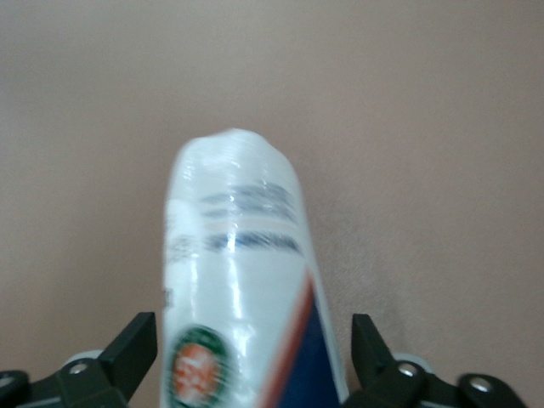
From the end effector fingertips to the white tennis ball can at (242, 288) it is 6.1 cm.
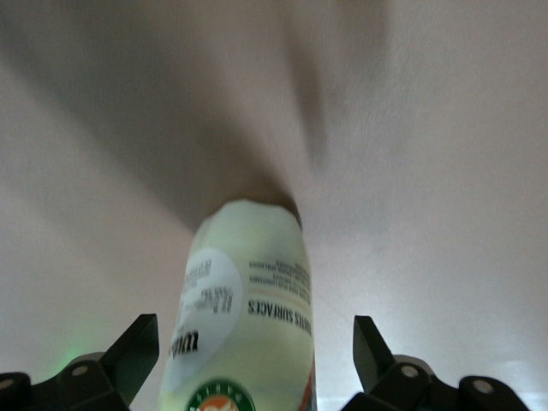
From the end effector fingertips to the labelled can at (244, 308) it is 2.8 cm.
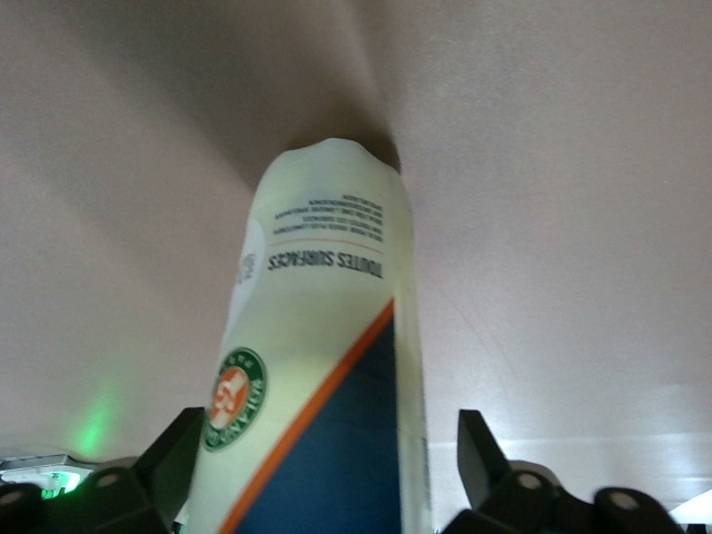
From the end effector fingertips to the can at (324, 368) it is 5.8 cm.
